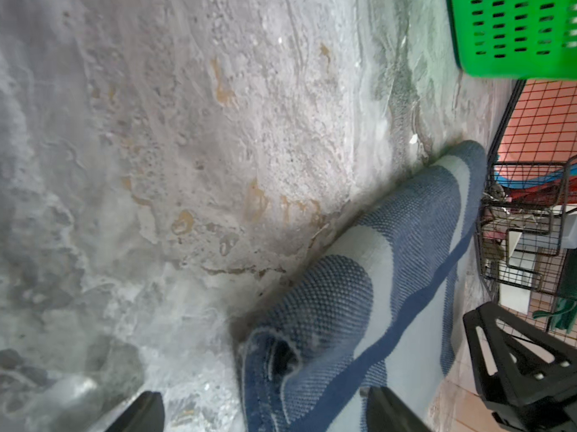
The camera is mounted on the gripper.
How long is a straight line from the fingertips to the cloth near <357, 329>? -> It measures 55 mm.
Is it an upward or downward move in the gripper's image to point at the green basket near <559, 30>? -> That's a move up.
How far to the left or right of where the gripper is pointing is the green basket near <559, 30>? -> Roughly 177 mm right for the green basket near <559, 30>.
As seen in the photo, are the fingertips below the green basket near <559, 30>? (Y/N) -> Y.
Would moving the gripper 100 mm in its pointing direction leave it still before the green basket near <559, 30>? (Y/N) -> Y
